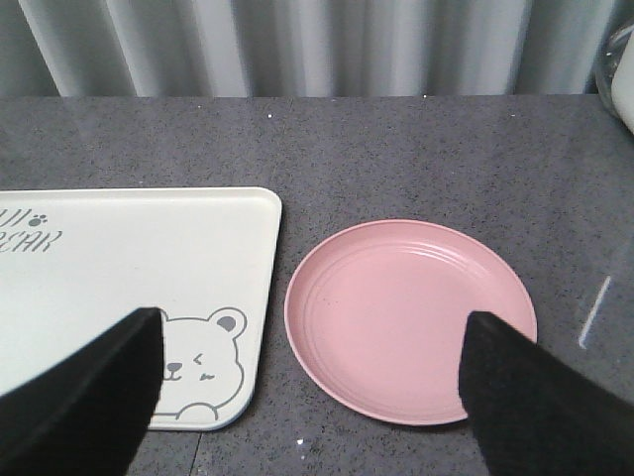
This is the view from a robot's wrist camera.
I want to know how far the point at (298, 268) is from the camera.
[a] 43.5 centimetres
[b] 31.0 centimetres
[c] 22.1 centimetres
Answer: [a]
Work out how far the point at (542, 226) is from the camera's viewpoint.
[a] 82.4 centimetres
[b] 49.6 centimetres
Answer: [b]
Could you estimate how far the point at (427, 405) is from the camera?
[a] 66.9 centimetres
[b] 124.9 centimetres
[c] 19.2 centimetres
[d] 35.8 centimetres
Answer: [d]
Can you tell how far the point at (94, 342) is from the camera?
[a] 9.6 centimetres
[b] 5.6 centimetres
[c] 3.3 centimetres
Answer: [a]
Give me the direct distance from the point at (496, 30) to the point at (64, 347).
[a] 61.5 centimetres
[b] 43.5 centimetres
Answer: [a]
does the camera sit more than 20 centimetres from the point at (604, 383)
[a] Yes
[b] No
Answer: [a]
